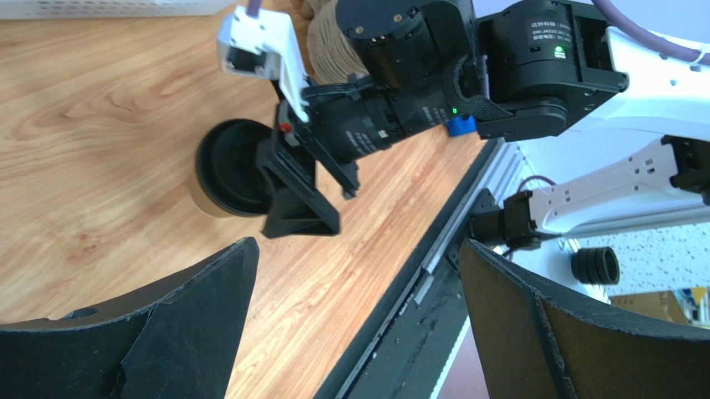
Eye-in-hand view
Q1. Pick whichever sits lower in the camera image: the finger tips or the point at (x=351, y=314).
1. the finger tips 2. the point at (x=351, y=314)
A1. 2

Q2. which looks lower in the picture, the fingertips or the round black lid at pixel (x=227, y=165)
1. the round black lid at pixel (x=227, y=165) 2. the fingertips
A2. 2

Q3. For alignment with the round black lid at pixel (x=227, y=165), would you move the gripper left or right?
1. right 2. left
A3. 2

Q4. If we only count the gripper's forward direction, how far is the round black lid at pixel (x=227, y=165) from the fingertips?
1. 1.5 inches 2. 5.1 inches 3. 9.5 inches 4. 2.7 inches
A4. 2

